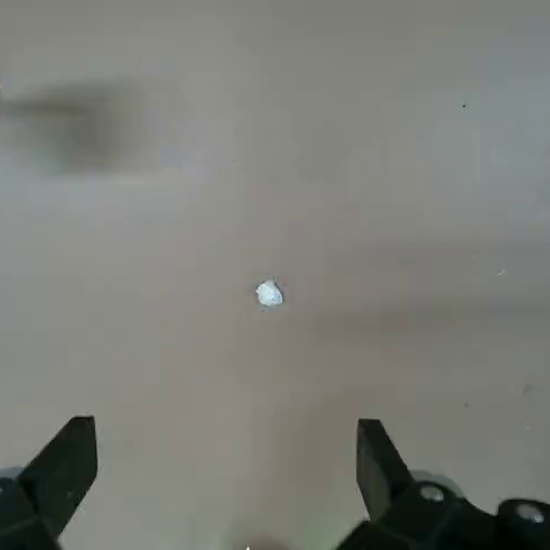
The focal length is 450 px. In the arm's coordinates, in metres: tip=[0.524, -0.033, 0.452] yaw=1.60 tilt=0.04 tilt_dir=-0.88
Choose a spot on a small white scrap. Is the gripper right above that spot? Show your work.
Small white scrap: at (269, 295)
Spot straight below the gripper: (261, 269)
Gap right in the picture ≈ 0.011 m
Gap up in the picture ≈ -0.033 m
Picture right, in the arm's axes = (cos(yaw), sin(yaw)) = (cos(1.60), sin(1.60)) = (-0.029, 1.000)
Picture up, in the arm's axes = (-sin(yaw), cos(yaw)) = (-1.000, -0.029)
Move = gap right · picture right + gap up · picture up = 0.011 · (-0.029, 1.000) + (-0.033) · (-1.000, -0.029) = (0.033, 0.012) m
Target = tip + move = (0.524, -0.033) + (0.033, 0.012) = (0.557, -0.021) m
Length of the move = √(0.033² + 0.012²) = 0.035 m
Lined up (within 0.02 m)? 0.035 ≥ 0.02, so no
